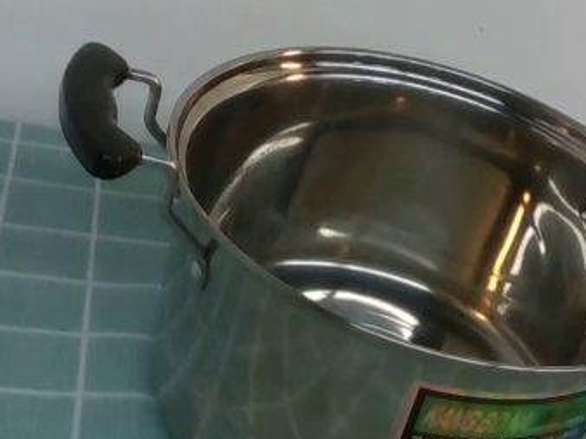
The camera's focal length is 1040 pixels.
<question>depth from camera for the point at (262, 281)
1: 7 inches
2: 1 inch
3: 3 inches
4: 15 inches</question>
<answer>4</answer>
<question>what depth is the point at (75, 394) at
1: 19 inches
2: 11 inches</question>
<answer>1</answer>
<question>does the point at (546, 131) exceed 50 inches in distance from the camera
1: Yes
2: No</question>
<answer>2</answer>
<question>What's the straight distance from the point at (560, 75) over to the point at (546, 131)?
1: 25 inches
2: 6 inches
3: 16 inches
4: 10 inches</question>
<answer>2</answer>
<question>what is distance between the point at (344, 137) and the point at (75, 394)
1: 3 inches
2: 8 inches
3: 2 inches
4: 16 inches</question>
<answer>2</answer>
